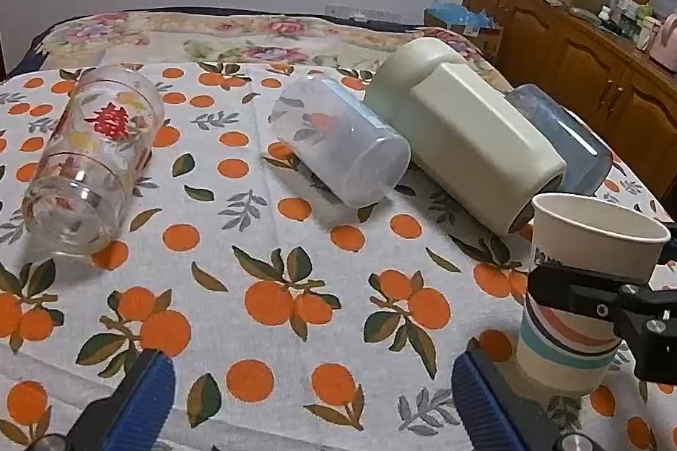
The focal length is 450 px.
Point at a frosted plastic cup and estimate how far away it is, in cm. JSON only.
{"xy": [341, 141], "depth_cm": 25.5}
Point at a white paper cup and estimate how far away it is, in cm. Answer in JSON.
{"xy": [566, 353], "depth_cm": 16.6}
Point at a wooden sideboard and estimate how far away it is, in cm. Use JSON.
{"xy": [674, 141], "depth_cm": 107.4}
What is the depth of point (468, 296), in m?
0.245
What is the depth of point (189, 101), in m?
0.346
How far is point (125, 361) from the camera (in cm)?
18.1
